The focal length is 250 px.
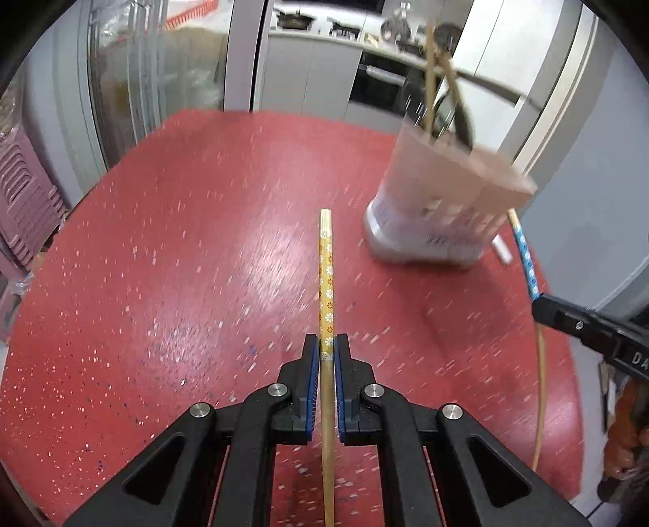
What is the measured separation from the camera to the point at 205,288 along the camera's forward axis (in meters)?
0.202

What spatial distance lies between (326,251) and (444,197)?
11.8 cm

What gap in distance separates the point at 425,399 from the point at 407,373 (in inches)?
1.12

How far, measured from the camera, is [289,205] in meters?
0.282

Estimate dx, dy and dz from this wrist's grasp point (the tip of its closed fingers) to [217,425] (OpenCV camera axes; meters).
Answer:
(-0.034, 0.012, -0.067)

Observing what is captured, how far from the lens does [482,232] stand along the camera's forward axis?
0.735ft

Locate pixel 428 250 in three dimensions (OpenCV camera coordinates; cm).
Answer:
(10.4, -2.7, 24.3)

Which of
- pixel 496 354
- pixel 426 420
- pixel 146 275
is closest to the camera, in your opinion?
pixel 426 420

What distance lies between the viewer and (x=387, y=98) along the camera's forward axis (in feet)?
4.711

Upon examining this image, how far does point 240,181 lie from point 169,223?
109 mm

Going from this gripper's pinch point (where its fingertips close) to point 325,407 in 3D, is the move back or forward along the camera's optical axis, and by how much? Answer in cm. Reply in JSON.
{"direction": "back", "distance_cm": 1.9}

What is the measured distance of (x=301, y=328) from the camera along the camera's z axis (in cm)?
20.0

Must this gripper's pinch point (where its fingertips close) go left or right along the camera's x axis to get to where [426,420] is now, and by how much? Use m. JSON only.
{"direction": "right", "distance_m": 0.033}

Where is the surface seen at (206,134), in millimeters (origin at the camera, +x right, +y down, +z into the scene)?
(-220, -260, 365)

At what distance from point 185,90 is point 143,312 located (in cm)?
68.1

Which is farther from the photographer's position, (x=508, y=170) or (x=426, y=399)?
(x=508, y=170)

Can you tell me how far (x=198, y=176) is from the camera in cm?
28.9

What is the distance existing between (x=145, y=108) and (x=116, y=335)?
2.274 ft

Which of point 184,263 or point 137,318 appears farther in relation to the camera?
point 184,263

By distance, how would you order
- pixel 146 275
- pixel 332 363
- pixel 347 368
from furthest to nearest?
1. pixel 146 275
2. pixel 332 363
3. pixel 347 368

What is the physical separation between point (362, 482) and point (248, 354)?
0.430 ft

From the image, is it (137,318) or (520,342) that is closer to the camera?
(137,318)

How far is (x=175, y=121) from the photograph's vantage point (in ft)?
1.295

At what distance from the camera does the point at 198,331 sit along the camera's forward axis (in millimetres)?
179

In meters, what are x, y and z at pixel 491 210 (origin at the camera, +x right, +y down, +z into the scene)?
(0.156, -0.064, 0.195)

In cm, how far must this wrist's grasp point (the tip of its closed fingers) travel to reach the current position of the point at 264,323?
8.2

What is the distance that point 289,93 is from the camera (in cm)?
153.1
